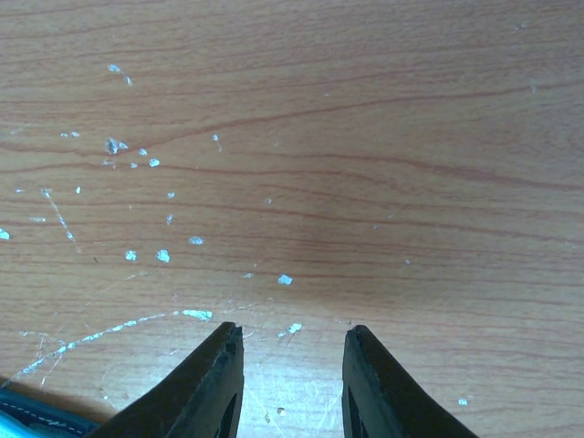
> Let me know the depth of the spot at (x=289, y=88). Answer in a sentence.
It's 0.122 metres away.
> Give me the range from the camera to the spot at (x=399, y=123). Tell me briefly.
Estimated at 0.120 metres.
> From the spot at (x=274, y=171), how far is the spot at (x=494, y=146)? Tell me briefly.
approx 0.074 metres
> From the camera, how far is the spot at (x=413, y=80)? Answer in a sentence.
It's roughly 0.119 metres from the lens.
> How distant is the spot at (x=381, y=88) from the spot at (x=329, y=163)? Answer in a sentence.
I'd say 0.031 metres.
> Please tell me the depth of the spot at (x=274, y=171) as seen from the camera. Tell me briefly.
0.124 metres or so.
